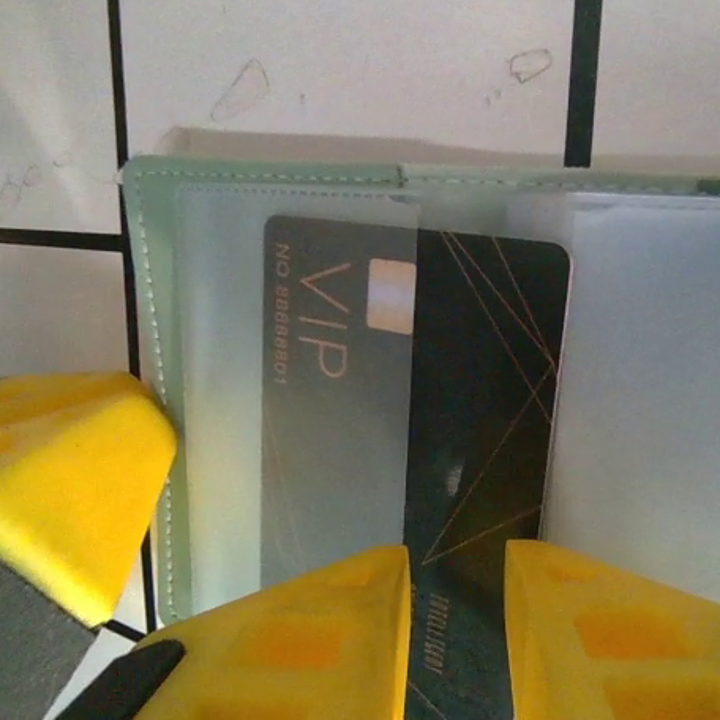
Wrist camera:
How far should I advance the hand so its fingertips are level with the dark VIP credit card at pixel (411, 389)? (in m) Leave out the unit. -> 0.021
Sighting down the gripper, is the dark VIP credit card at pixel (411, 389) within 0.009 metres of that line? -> No.
